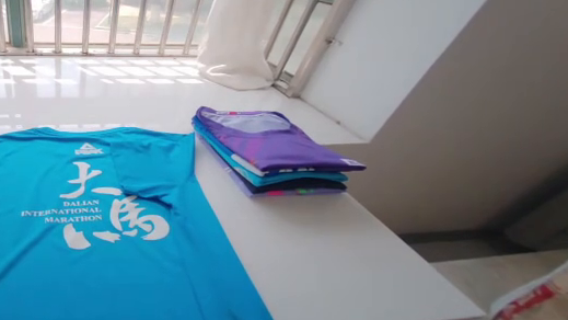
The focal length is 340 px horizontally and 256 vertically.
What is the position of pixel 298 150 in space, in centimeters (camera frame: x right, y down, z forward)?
(2.2, -1.9, 61.5)

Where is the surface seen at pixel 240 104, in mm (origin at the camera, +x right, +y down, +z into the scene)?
(-113, -229, 1188)

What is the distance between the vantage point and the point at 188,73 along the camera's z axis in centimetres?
115.2

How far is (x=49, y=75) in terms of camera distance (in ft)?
3.34

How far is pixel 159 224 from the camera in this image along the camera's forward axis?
1.558 ft

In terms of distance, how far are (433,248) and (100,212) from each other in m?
1.51

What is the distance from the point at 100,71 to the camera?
1.02m

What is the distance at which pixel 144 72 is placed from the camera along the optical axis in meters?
1.07

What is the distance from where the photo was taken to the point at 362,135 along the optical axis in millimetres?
1037

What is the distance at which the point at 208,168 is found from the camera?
2.049ft

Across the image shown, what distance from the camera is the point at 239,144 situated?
598 millimetres

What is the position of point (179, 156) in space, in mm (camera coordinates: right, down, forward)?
(-165, 1, 613)

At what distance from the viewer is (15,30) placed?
882 mm

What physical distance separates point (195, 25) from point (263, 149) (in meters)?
0.87
